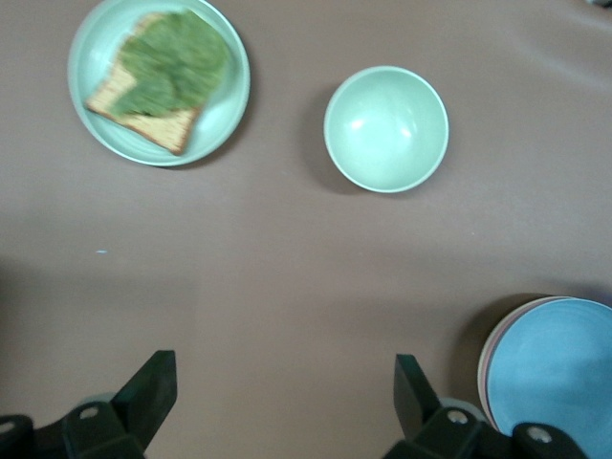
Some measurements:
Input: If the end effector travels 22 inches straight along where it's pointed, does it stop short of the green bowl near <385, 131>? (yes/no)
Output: no
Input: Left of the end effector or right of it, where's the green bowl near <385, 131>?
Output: right
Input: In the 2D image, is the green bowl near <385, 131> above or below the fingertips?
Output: above
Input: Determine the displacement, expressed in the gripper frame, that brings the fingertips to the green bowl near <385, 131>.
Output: right 4.0 inches, then up 6.3 inches, then forward 11.5 inches
